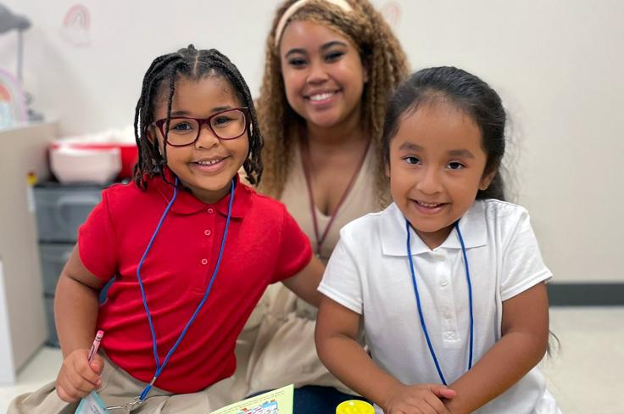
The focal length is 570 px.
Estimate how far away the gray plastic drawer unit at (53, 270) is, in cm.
221.3
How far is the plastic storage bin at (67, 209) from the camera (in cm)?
216.0
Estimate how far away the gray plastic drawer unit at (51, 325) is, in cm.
225.2
